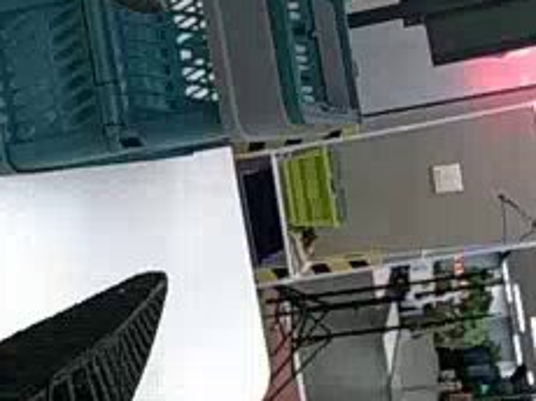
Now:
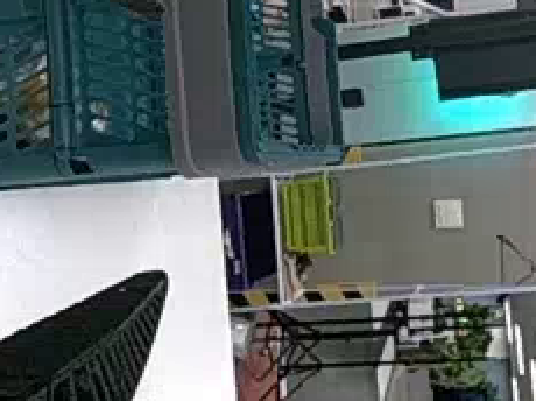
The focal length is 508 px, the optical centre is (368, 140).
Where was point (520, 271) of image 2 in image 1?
[522, 228]
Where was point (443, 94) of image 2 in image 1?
[436, 59]
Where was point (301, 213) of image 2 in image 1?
[304, 188]
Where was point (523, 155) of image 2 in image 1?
[516, 114]
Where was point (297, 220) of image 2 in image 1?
[300, 195]
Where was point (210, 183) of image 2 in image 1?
[226, 159]
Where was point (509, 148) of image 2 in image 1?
[502, 109]
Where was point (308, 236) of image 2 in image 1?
[312, 210]
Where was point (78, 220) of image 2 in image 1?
[114, 199]
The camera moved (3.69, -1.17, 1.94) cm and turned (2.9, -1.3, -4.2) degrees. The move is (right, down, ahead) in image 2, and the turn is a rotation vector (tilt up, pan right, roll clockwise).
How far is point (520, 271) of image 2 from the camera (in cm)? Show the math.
In image 1: (522, 228)
Lens distortion: small
Without the rotation = (522, 228) rotated by (-2.9, 1.3, 4.2) degrees = (528, 267)
Shift in x = 528 − 520 = 8 px, too small to triangulate
Depth ≈ 223.8 cm
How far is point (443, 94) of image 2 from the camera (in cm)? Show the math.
In image 1: (436, 59)
Lens distortion: small
Without the rotation = (436, 59) rotated by (-2.9, 1.3, 4.2) degrees = (452, 91)
Shift in x = 452 − 443 = 9 px, too small to triangulate
Depth ≈ 171.0 cm
